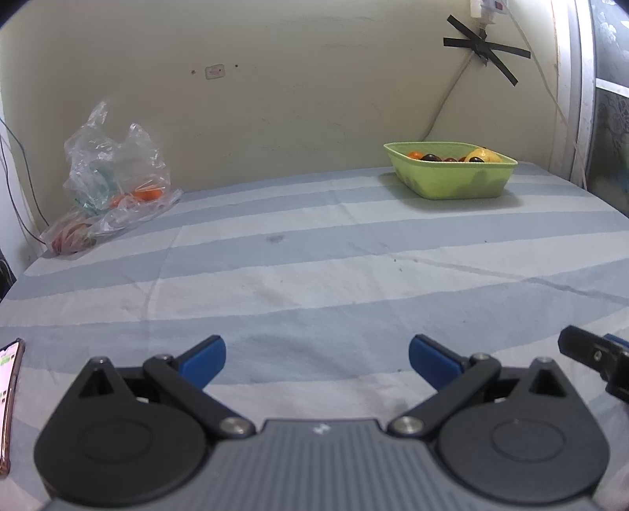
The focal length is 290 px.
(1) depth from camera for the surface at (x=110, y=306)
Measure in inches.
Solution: 9 inches
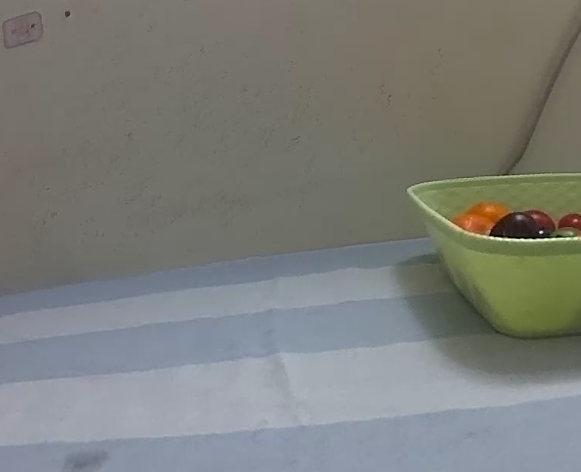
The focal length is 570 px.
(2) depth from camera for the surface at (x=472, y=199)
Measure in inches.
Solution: 15 inches
